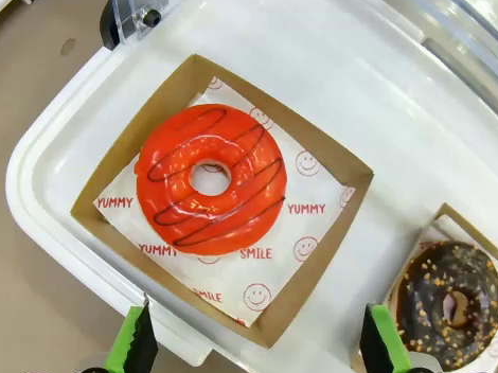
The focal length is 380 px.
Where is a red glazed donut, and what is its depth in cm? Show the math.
Position in the image: (202, 225)
Endpoints: (139, 203), (281, 156)
Size in the image = sqrt((281 - 139)^2 + (203 - 156)^2) = 150 px
Actual size: about 8.8 cm
Distance from the camera = focal length * actual size / size in the image = 380 * 8.8 / 150 = 22.3 cm
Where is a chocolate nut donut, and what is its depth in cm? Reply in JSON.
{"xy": [450, 299], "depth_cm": 23.5}
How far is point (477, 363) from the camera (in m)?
0.25
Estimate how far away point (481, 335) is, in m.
0.22
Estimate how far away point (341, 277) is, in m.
0.25
